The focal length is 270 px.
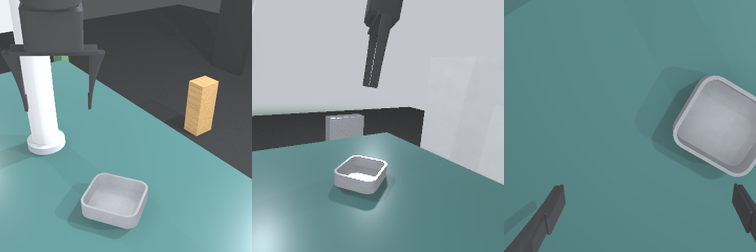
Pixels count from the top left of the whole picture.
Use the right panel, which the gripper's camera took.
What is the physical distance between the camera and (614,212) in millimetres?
390

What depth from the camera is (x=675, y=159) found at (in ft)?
1.186

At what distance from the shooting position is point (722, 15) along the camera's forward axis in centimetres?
31.6

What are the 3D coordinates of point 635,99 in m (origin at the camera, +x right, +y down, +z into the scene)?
(0.007, -0.034, 0.351)

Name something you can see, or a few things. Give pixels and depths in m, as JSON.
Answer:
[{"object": "tray", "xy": [726, 125], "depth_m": 0.340}]

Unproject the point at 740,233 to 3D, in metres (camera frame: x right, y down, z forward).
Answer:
(0.158, 0.154, 0.372)

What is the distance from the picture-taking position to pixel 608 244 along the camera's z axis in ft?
1.318

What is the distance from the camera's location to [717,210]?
36.9 cm

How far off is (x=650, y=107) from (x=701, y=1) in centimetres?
14.3

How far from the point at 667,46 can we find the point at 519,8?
188mm

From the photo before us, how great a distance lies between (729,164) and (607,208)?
0.183 meters

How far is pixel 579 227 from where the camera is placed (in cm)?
40.2

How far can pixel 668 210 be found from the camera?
378 mm

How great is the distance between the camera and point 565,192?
39.2 cm
